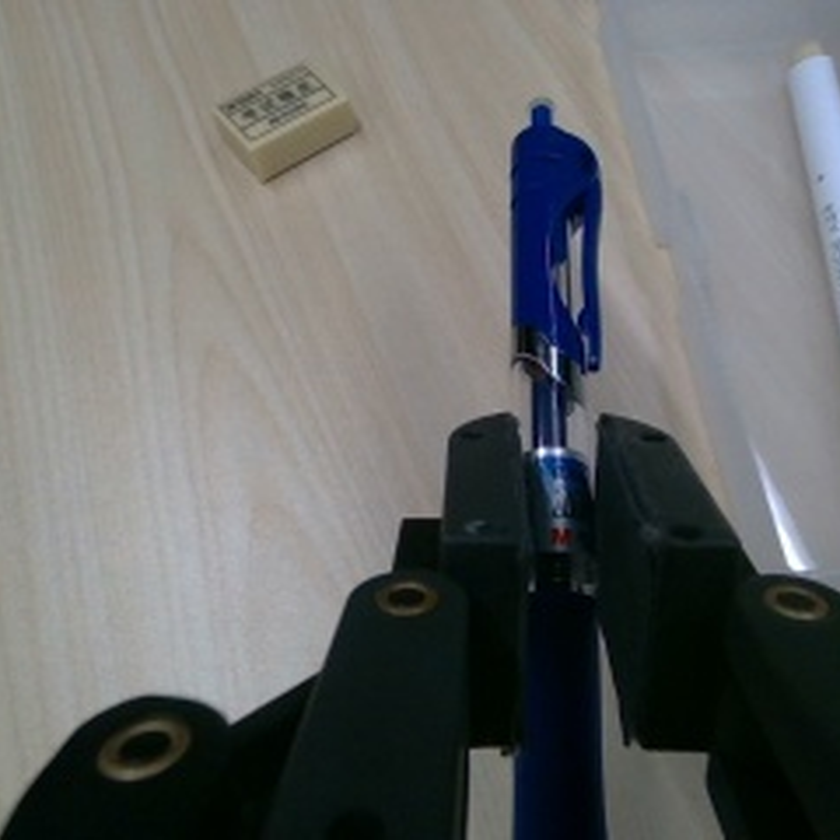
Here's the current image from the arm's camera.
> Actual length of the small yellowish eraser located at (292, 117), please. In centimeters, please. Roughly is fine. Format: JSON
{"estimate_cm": 3}
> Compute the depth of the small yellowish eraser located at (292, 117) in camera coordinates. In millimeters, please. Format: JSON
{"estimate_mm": 205}
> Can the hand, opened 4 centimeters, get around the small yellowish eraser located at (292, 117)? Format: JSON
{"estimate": true}
